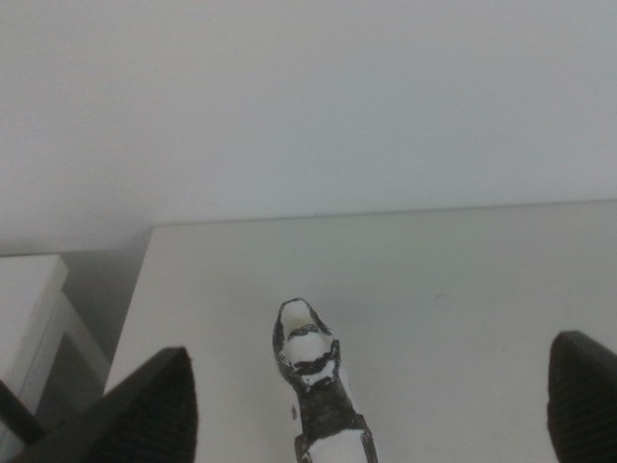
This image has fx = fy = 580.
From the fingertips, the distance to the shoe at (318,385) comes to 311 mm.
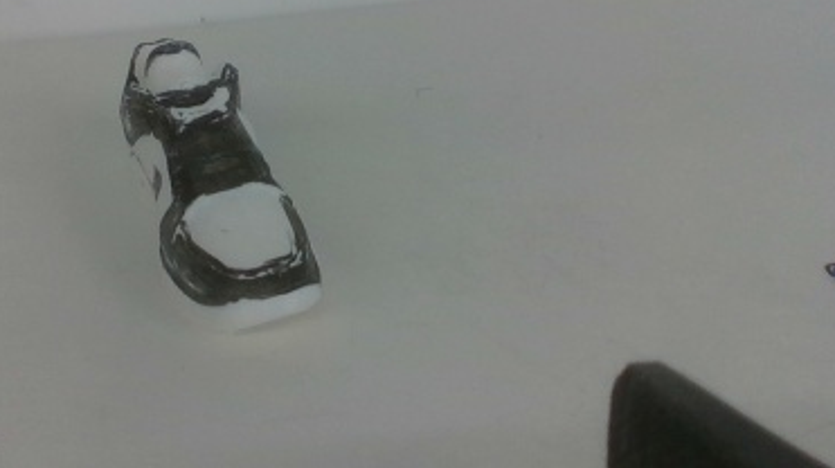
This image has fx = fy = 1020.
From the fingertips, the distance to the small white-and-black sneaker comes to 263 mm.
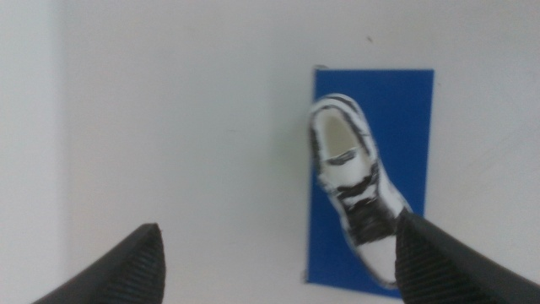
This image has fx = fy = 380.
From the fingertips, the distance to the shoe at (354,181) comes to 178 mm.
